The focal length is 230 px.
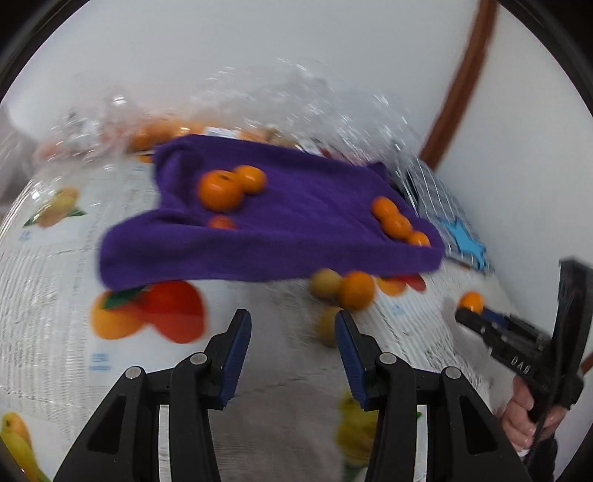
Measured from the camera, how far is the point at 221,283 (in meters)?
0.161

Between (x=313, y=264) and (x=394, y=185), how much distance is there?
36.4 centimetres

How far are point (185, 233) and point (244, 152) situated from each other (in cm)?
20.6

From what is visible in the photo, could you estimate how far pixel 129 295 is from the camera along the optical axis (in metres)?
0.124

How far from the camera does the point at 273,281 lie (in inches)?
7.06

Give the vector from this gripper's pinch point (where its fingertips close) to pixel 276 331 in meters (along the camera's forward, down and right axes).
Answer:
(0.019, 0.016, -0.011)

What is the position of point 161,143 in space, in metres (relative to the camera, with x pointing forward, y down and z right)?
(0.291, -0.184, -0.213)

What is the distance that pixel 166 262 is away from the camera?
13.4 cm

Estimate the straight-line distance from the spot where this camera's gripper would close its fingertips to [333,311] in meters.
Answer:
0.034

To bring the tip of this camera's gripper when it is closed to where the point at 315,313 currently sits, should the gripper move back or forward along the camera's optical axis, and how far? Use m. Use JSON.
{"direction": "forward", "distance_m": 0.040}

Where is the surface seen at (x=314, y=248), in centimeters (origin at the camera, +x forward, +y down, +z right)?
(17.5, -0.7, 1.6)

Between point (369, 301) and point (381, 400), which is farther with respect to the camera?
point (369, 301)

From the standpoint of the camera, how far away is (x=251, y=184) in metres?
0.234

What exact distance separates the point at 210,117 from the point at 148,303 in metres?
0.326

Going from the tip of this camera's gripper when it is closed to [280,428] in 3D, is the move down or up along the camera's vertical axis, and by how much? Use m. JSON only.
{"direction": "down", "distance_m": 0.062}

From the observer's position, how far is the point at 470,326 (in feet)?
0.552

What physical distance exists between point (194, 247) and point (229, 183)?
81 millimetres

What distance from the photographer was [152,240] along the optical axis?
12.3 cm

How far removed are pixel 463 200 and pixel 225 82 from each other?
2.312 feet

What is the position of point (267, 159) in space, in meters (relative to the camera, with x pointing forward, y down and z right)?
(0.310, -0.141, -0.038)

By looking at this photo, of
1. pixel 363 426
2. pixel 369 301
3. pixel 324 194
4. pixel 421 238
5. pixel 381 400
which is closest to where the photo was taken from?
pixel 381 400

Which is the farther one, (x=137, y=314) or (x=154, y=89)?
(x=154, y=89)

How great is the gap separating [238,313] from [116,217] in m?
0.164

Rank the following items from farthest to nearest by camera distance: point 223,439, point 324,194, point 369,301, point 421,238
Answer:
point 324,194
point 421,238
point 369,301
point 223,439

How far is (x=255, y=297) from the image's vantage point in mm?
163

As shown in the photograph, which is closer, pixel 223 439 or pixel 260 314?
pixel 223 439

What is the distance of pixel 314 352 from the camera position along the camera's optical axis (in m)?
0.147
